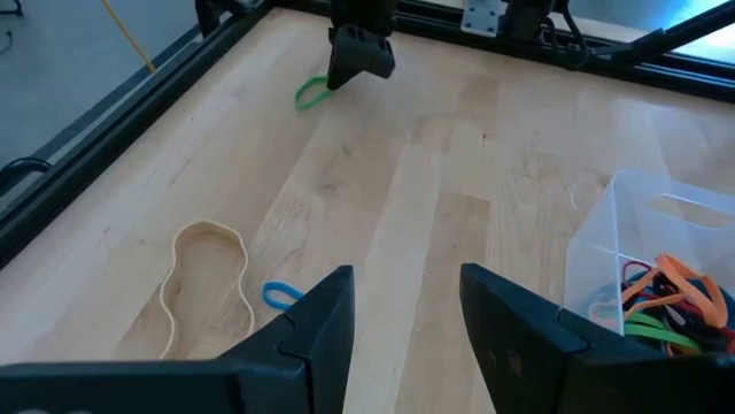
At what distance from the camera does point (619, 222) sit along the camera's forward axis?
1.062ft

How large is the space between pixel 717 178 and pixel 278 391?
526 mm

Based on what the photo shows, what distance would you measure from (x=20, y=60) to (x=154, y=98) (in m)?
2.167

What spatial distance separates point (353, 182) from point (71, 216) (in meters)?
0.239

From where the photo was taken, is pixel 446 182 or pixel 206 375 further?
pixel 446 182

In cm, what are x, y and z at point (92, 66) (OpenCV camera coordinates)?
(-140.0, -72.8, 185.1)

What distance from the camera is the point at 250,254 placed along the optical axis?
0.299 metres

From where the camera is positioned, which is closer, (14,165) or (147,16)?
(14,165)

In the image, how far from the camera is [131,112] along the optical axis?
370 millimetres

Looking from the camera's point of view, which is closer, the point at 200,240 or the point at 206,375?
the point at 206,375

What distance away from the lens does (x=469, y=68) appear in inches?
19.47

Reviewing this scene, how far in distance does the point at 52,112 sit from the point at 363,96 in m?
1.862

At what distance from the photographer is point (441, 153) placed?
0.387 metres

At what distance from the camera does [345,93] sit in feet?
1.437

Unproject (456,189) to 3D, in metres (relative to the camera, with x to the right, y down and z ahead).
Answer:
(0.083, -0.021, 0.359)

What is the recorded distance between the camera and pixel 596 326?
0.067m

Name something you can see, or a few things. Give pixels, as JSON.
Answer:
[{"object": "tan rubber band", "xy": [207, 282]}, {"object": "small blue rubber band", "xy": [279, 294]}]

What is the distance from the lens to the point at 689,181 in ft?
1.287
